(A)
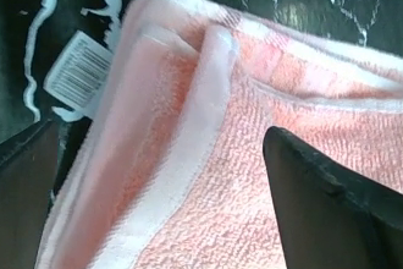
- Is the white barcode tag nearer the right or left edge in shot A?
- Left.
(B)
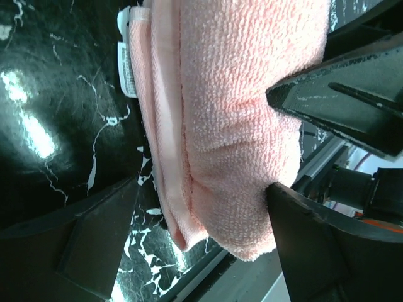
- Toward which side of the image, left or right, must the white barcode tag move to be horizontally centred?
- Right.
